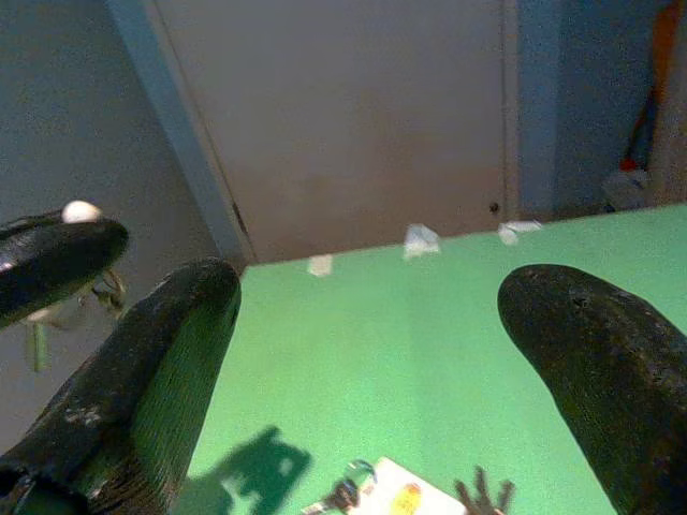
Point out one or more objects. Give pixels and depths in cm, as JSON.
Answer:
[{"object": "keys", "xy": [345, 494], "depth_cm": 32.5}]

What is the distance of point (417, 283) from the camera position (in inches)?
19.86

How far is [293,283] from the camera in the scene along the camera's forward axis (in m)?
0.575

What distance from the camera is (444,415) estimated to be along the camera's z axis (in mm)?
355

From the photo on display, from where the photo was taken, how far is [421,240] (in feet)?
1.878

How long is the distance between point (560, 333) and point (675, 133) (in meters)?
0.957

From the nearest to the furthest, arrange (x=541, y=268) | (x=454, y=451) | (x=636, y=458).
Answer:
(x=636, y=458), (x=541, y=268), (x=454, y=451)

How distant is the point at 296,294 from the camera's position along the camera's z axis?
21.85 inches

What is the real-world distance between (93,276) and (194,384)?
0.131m

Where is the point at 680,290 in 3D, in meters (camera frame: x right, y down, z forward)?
(0.307, 0.034, 0.394)

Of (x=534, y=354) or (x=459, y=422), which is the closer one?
(x=534, y=354)

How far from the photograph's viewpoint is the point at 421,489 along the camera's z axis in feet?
1.021

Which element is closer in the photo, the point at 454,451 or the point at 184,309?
the point at 184,309

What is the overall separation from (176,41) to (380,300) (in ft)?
3.199

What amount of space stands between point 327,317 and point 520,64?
0.904 metres

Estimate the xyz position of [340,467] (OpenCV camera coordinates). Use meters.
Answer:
(-0.001, 0.170, 0.344)

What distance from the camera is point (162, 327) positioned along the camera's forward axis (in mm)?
68

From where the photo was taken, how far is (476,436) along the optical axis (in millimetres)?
334
